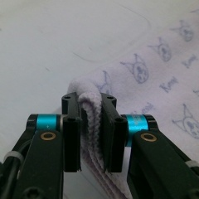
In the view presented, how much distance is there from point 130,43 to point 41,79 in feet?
0.436

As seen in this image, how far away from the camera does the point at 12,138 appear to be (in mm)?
144

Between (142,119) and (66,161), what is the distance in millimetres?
40

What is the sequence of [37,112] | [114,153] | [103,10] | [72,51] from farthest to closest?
1. [103,10]
2. [72,51]
3. [37,112]
4. [114,153]

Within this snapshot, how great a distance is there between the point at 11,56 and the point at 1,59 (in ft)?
0.038

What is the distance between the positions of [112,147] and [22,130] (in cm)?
10.1

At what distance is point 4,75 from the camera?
0.595ft

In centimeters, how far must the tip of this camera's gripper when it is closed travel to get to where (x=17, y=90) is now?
9.6

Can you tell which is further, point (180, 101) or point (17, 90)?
point (180, 101)

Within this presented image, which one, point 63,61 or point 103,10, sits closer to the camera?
point 63,61

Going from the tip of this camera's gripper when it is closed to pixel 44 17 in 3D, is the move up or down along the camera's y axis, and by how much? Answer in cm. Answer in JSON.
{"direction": "up", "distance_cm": 12.9}

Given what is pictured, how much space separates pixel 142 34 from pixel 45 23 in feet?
0.457

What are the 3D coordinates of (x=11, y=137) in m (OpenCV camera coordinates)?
(-0.076, 0.033, 0.144)

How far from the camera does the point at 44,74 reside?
0.192m

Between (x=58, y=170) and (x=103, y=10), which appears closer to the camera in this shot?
(x=58, y=170)

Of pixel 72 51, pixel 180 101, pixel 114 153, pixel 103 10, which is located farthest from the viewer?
pixel 103 10

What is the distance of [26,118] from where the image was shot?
0.516ft

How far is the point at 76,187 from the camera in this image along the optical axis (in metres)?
0.134

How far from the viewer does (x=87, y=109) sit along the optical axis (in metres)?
0.099

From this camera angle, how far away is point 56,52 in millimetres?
216

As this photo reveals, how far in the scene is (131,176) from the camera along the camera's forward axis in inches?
2.96

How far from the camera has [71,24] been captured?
0.843 feet

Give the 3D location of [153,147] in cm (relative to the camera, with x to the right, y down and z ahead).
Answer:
(1.9, 1.7, 6.8)

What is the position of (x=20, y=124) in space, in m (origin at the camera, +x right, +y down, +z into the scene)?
(-0.071, 0.023, 0.153)

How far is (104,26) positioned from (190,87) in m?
0.140

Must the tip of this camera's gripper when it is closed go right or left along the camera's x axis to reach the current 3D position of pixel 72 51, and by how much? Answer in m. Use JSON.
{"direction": "left", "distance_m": 0.024}

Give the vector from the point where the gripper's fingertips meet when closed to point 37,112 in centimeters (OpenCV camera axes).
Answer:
(-4.9, 0.5, 5.0)
